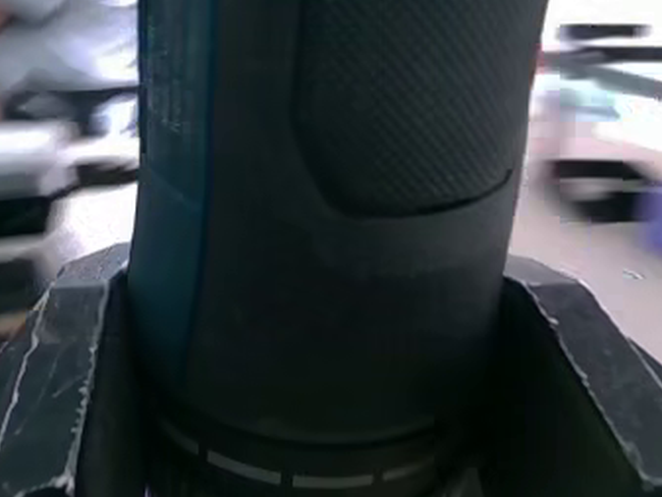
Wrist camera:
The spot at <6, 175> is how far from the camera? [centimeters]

Around 27.9 cm

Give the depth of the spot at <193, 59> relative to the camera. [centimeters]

Around 6.0 cm

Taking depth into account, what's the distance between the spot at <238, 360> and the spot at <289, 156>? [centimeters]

Around 2.0 cm

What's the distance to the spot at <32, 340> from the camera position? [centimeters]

Around 6.7 cm

